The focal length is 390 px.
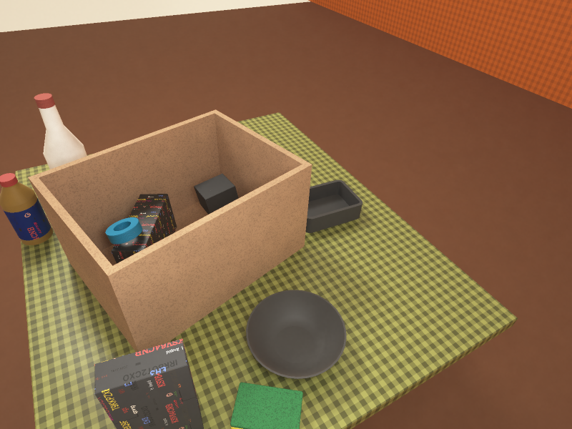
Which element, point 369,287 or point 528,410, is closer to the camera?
point 369,287

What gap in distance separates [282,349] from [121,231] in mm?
355

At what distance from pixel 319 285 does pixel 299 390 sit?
0.22 m

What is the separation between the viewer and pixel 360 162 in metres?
2.41

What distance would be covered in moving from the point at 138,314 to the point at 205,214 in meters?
0.38

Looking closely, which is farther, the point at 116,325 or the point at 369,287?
the point at 369,287

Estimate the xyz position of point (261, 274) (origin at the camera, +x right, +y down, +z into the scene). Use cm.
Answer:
(-5.1, 12.3, 80.1)

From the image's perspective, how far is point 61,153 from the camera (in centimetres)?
77.3

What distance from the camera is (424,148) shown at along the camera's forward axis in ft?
8.44

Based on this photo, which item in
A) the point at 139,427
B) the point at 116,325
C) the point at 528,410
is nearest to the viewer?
the point at 139,427

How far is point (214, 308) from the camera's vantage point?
2.428ft

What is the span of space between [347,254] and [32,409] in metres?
1.16

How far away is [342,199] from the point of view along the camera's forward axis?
100.5cm

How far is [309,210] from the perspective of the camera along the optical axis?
96.8 cm

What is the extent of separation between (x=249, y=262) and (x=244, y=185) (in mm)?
239

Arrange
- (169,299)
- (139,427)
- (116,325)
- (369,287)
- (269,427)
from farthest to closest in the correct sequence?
(369,287), (116,325), (169,299), (269,427), (139,427)

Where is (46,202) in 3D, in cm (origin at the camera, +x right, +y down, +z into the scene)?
(-39.8, -2.0, 64.5)

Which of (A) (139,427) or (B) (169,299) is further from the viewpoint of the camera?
(B) (169,299)

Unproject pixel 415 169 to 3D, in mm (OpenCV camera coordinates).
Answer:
(796, -278, 2382)

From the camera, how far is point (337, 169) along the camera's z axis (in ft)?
3.65

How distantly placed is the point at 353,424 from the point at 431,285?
13.10 inches

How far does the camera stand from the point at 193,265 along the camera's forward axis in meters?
0.63

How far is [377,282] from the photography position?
2.646 ft
